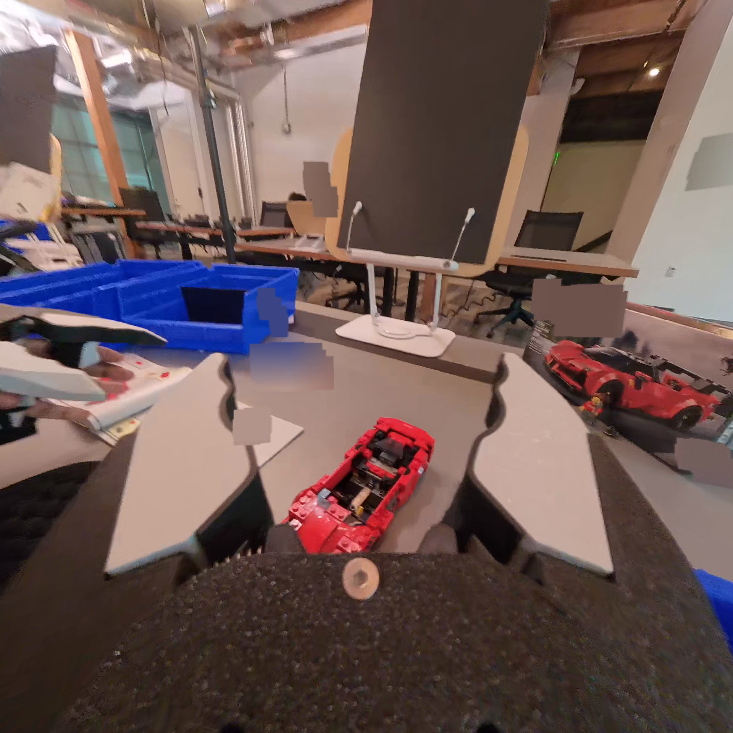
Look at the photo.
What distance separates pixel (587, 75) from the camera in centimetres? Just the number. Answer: 426.4
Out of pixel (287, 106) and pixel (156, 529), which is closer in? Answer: pixel (156, 529)
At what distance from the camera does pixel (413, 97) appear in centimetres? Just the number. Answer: 51.5
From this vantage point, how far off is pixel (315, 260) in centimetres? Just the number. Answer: 212.3
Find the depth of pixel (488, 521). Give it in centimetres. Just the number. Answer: 6.7
